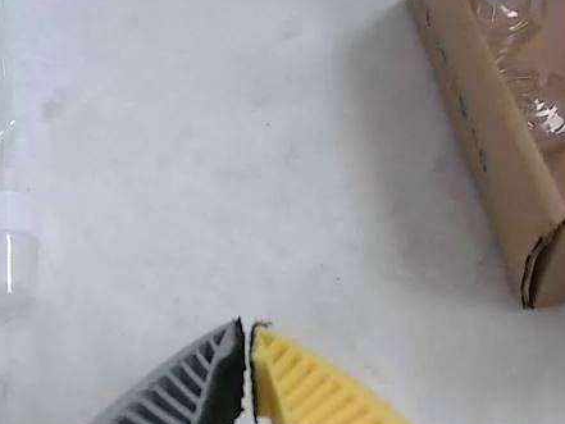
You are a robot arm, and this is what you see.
the depth at the surface at (401, 26)? Answer: The camera is 29.6 cm from the surface at (401, 26).
The surface at (35, 101) or the surface at (224, 177), farther from camera? Answer: The surface at (35, 101) is the farther one.
depth of the surface at (169, 63) Answer: I'd estimate 31.0 cm.
From the camera, how far is the surface at (465, 290)? Answer: I'd say 21.0 cm.
From where the camera stands, is the surface at (317, 415) or the surface at (204, 155) closer? Answer: The closer one is the surface at (317, 415).
How far do you reckon the surface at (35, 101) is from the surface at (224, 177)? Answer: It comes to 12.0 cm.
